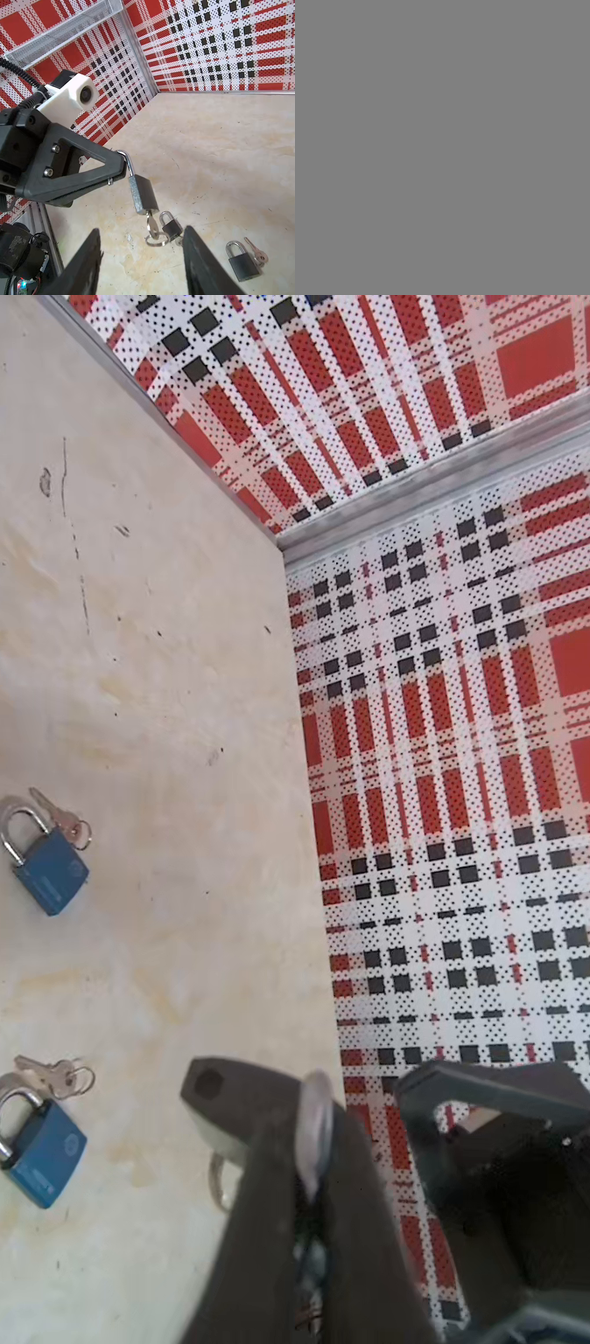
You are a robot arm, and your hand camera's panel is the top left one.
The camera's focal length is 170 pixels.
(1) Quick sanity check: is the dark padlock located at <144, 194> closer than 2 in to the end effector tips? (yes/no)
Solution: yes
